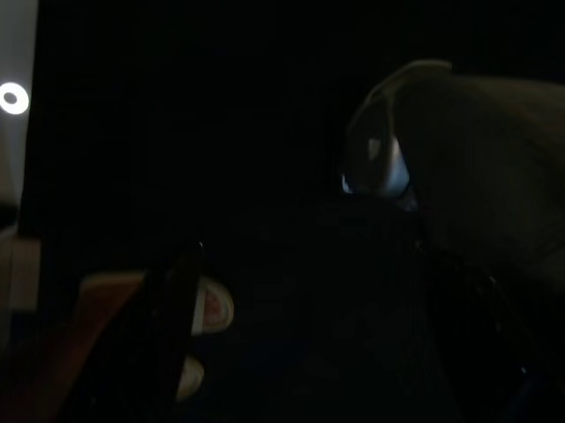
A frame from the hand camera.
Report the depth value at the point at 399,189. (in cm)
21.6 centimetres.
distance from the point at 492,293 to the point at 537,256 (cm)?
Roughly 3.5 centimetres.
Is it the point at 369,174 or the point at 163,285 that's closer to the camera?
The point at 163,285, I think.
Order the point at 492,293 and the point at 382,149 by distance to the camera: which is closest?
The point at 492,293, it seems.
Which has the lower depth value, the point at 537,256 or the point at 391,196?
The closer one is the point at 537,256.
How far are the point at 382,149 and the point at 163,285 from each other (cm)?
About 18.3 centimetres.
how far is the point at 399,189 from the point at 369,174 in real life
(in cm)
My estimate is 3.1 centimetres.
